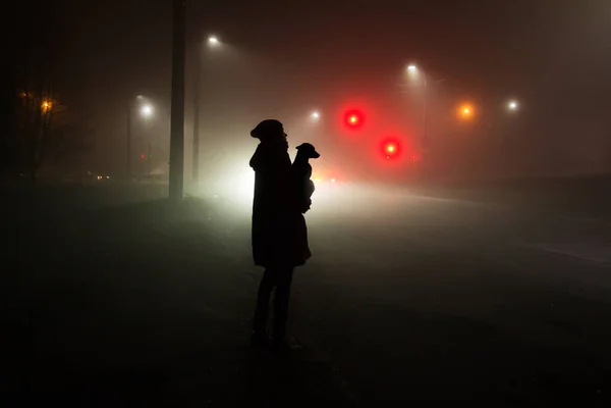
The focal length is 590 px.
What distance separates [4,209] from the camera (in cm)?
1741

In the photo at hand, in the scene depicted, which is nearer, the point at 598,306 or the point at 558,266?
the point at 598,306

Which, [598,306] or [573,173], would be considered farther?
[573,173]

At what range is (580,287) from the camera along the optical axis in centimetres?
877

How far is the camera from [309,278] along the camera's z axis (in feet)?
29.8

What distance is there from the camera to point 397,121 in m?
66.8

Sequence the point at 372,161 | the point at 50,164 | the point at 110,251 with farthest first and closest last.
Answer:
the point at 372,161
the point at 50,164
the point at 110,251

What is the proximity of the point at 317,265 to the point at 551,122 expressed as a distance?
66.0 m

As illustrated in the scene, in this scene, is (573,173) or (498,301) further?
(573,173)

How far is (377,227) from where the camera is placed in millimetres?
16797

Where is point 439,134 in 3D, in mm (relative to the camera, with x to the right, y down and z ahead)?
(15140, -7887, 66750)

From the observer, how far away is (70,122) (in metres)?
45.0

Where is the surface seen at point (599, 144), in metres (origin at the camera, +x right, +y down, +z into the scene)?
(31.36, -6.36, 63.03)

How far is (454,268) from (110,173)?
1996 inches

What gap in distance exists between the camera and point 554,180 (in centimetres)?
3775

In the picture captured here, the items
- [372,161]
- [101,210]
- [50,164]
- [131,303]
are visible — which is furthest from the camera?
[372,161]

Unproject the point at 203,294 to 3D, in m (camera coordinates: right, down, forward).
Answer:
(-1.33, 1.17, 7.64)

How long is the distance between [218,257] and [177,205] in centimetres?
552

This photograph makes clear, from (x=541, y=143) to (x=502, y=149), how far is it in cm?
613

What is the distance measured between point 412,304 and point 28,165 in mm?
26367

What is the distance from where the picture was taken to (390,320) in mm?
6586

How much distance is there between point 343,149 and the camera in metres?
79.1

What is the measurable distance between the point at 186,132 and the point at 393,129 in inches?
894
